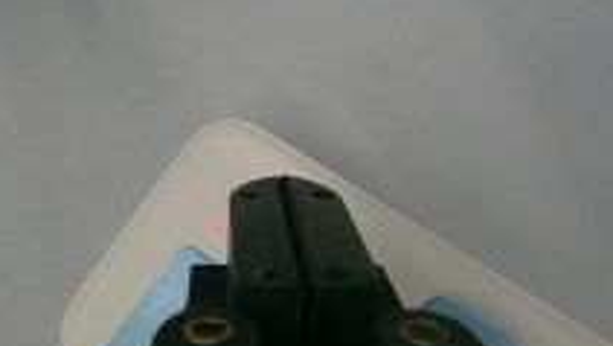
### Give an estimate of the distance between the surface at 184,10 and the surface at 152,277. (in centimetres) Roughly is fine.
My estimate is 9 centimetres.

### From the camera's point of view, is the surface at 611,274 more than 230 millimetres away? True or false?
false

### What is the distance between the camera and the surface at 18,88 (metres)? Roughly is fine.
About 0.20 metres.

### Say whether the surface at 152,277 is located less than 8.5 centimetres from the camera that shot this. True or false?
false

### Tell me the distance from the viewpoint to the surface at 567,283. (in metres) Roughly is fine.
About 0.16 metres.

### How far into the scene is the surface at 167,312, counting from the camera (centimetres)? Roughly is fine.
Around 14 centimetres.

